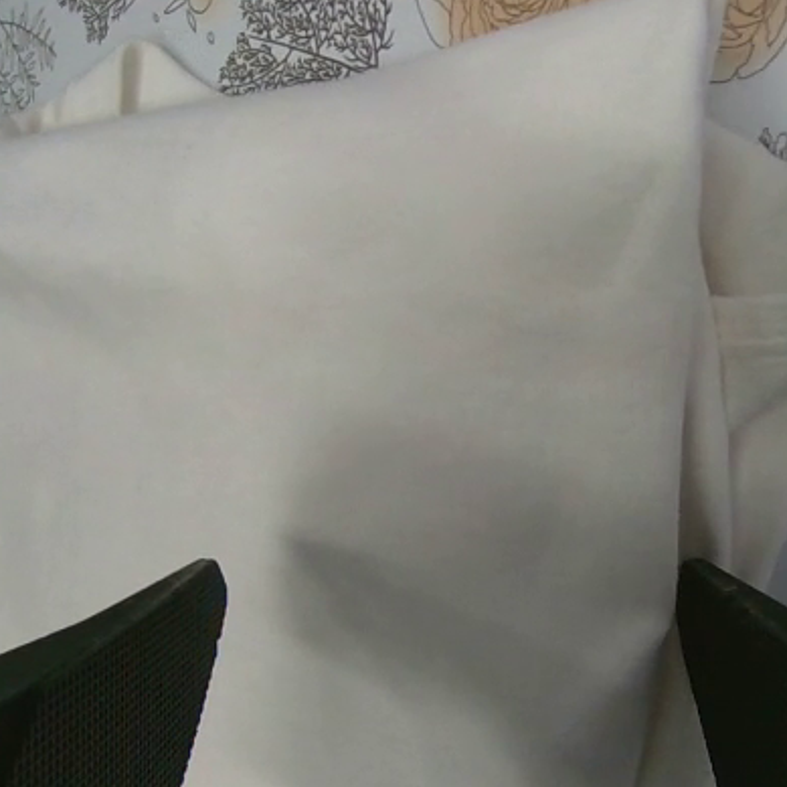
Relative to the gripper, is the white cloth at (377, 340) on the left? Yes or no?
yes
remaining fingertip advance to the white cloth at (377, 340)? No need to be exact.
4 centimeters
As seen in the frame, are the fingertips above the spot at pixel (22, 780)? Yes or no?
yes
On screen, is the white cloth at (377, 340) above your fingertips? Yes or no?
yes
